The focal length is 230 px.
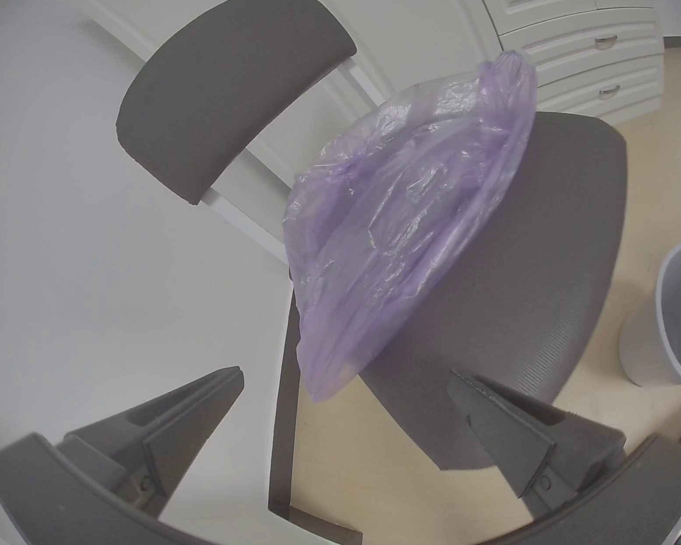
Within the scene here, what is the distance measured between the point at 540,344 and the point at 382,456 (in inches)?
23.13

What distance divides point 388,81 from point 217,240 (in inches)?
28.43

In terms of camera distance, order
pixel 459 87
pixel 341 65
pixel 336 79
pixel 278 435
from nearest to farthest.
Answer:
pixel 459 87 → pixel 341 65 → pixel 336 79 → pixel 278 435

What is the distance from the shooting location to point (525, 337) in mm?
126

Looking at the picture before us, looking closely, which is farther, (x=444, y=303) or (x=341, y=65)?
(x=341, y=65)

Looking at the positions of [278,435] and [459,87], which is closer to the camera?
[459,87]

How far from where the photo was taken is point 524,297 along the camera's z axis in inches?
5.43

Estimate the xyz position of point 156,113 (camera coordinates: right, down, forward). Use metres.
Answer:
(-0.242, -0.204, 0.203)

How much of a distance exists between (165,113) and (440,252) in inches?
14.27

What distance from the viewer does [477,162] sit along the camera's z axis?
6.10 inches

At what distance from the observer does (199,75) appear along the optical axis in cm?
20.8

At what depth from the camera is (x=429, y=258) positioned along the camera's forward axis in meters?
0.156

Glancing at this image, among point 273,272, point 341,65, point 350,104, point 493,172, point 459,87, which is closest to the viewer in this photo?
point 493,172

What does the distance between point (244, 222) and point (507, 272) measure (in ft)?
1.149

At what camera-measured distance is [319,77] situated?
0.293 meters

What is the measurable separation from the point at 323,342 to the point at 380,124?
294 mm

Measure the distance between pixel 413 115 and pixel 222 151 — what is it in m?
0.261

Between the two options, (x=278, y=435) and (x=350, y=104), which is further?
(x=278, y=435)

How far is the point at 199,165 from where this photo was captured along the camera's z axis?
0.843 ft

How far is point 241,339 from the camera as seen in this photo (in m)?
0.686

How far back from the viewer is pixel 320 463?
1.926 feet

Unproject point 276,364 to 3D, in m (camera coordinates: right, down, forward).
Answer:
(-0.224, 0.327, 0.758)

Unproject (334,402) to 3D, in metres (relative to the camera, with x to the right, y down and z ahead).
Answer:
(-0.019, 0.419, 0.674)
